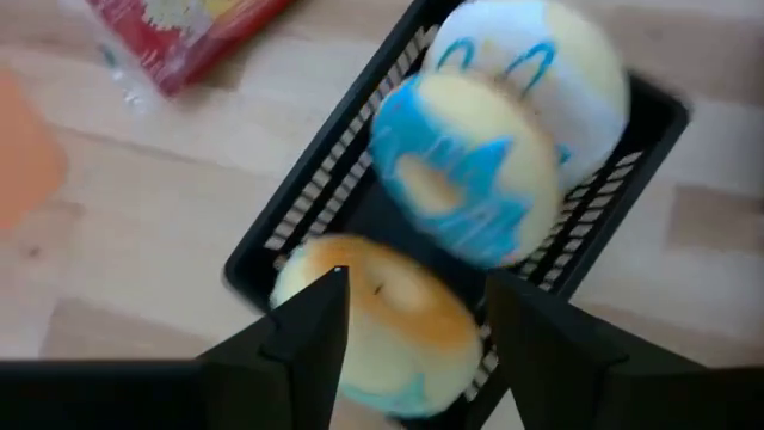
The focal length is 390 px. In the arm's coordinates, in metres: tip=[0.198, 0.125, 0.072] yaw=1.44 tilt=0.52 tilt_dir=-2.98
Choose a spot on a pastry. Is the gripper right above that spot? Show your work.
Pastry: pixel (394, 303)
Spot straight below the gripper: (429, 279)
Error right in the image ≈ -0.011 m
Error up in the image ≈ -0.008 m
Image right, in the arm's axes = (cos(yaw), sin(yaw)) = (cos(1.44), sin(1.44)) = (0.130, 0.991)
Image up, in the arm's axes = (-sin(yaw), cos(yaw)) = (-0.991, 0.130)
Move = error right × image right + error up × image up = -0.011 × (0.130, 0.991) + (-0.008) × (-0.991, 0.130) = (0.006, -0.012) m
Target = tip + move = (0.198, 0.125) + (0.006, -0.012) = (0.204, 0.113) m
Length of the move = √(0.006² + (-0.012)²) = 0.013 m
Lined up (within 0.02 m)? 0.013 < 0.02, so yes
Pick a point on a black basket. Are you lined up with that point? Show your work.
Black basket: pixel (299, 215)
Spot straight below the gripper: (429, 279)
Error right in the image ≈ -0.057 m
Error up in the image ≈ 0.028 m
Image right, in the arm's axes = (cos(yaw), sin(yaw)) = (cos(1.44), sin(1.44)) = (0.130, 0.991)
Image up, in the arm's axes = (-sin(yaw), cos(yaw)) = (-0.991, 0.130)
Move = error right × image right + error up × image up = -0.057 × (0.130, 0.991) + 0.028 × (-0.991, 0.130) = (-0.035, -0.053) m
Target = tip + move = (0.198, 0.125) + (-0.035, -0.053) = (0.163, 0.072) m
Length of the move = √((-0.035)² + (-0.053)²) = 0.064 m
Lined up (within 0.02 m)? 0.064 ≥ 0.02, so no
